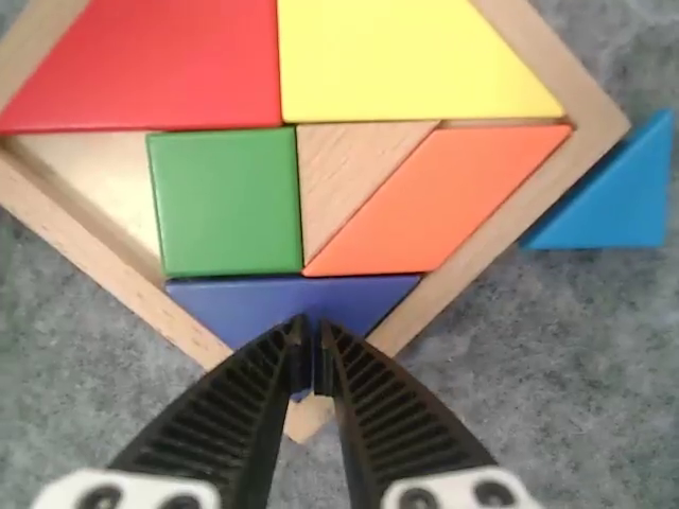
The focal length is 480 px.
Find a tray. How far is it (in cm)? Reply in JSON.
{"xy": [499, 229], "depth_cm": 12.2}
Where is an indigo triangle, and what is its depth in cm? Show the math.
Position in the image: (288, 298)
Endpoints: (193, 314), (396, 305)
Apparent span = sqrt((396 - 193)**2 + (314 - 305)**2) = 203 px
Actual span ~ 5.2 cm
Depth = focal length * actual span / apparent span = 480 * 5.2 / 203 = 12.3 cm
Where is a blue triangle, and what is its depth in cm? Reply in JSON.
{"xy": [610, 203], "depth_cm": 12.2}
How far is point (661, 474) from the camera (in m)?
0.148
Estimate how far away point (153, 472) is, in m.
0.076
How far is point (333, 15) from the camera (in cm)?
10.9
